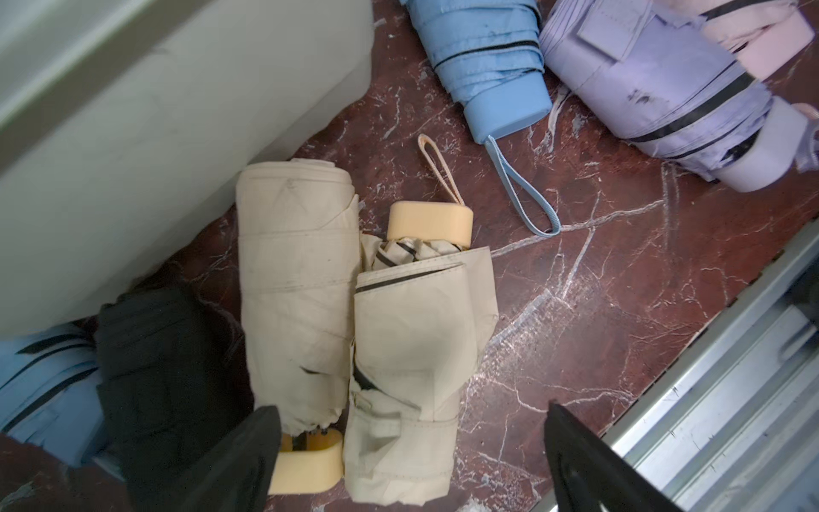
Operator: The umbrella at (x=425, y=285) within 120 mm of the fingers' ends?
Robot: yes
